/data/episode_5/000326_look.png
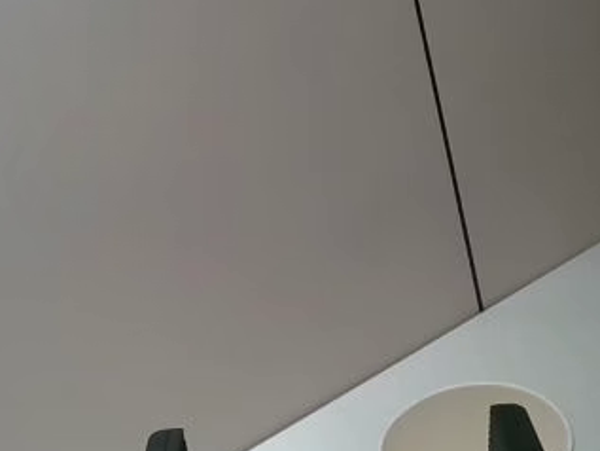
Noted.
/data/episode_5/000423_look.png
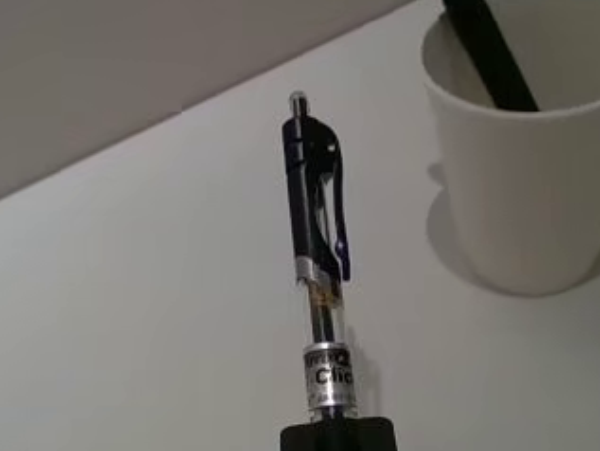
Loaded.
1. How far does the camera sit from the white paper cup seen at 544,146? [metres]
0.259
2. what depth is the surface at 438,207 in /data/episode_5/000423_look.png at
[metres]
0.337
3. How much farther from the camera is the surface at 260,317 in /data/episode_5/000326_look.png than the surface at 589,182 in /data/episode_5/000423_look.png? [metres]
0.252
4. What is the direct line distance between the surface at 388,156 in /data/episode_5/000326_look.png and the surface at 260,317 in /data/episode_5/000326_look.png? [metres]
0.148
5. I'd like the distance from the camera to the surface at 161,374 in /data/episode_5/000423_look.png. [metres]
0.300
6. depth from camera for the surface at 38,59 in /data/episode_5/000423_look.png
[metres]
0.405
